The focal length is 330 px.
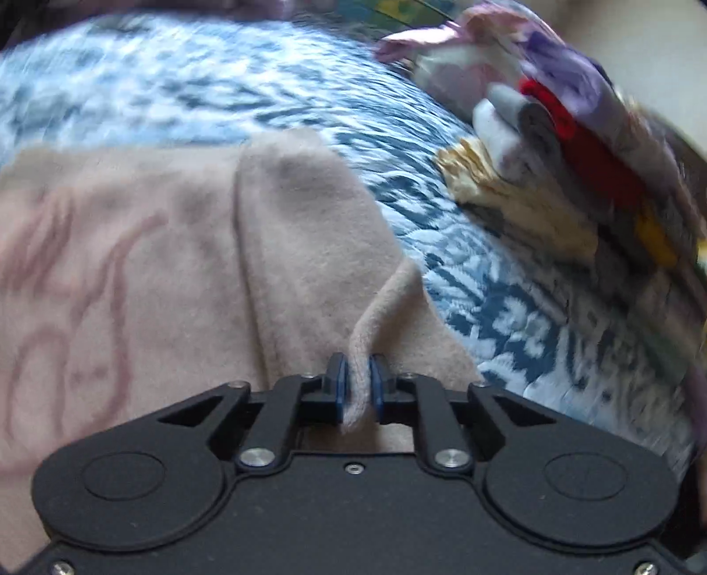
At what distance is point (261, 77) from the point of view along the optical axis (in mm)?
406

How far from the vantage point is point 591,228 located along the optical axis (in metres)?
0.414

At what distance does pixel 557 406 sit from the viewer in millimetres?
238

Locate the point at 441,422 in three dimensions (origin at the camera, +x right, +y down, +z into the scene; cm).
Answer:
(2.1, 3.3, 7.2)

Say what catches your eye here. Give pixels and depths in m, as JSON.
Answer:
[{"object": "beige-pink garment", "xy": [168, 247], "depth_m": 0.155}]

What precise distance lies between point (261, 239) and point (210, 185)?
63 millimetres

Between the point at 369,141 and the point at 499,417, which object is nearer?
the point at 499,417

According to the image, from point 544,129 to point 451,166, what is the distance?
0.442 feet

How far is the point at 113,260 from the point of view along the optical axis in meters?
0.135

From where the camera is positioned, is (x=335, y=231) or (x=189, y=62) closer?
(x=335, y=231)

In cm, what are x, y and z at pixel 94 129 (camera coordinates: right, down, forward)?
(-23.7, -14.1, 20.2)

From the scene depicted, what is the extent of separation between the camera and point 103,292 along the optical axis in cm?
12.3

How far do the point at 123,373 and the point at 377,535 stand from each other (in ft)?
0.392

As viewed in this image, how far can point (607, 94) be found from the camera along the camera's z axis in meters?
0.230

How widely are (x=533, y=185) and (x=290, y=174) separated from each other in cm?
31.6

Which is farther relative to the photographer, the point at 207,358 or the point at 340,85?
the point at 340,85

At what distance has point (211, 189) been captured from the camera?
0.634ft

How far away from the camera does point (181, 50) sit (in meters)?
0.389
